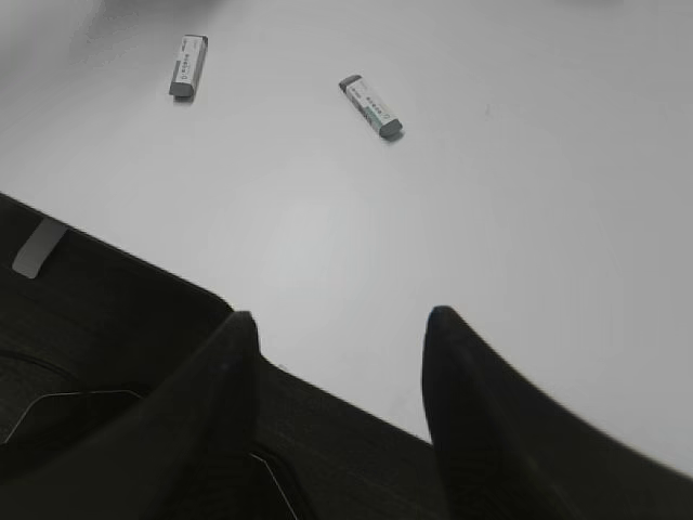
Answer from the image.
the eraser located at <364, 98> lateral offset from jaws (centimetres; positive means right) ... 2.1
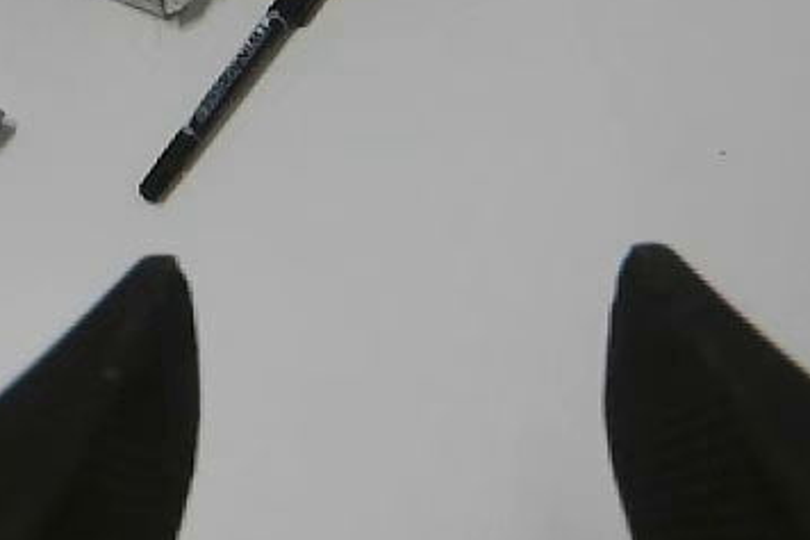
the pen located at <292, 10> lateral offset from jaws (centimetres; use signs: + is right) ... -4.1
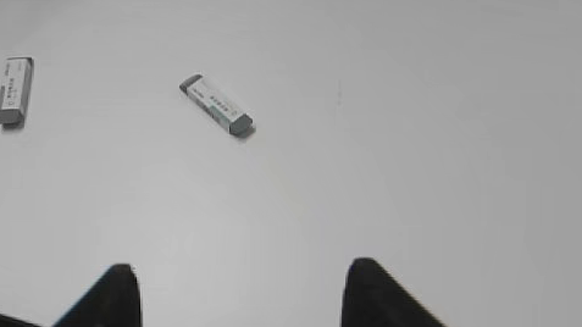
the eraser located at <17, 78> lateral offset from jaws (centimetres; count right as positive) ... -15.3
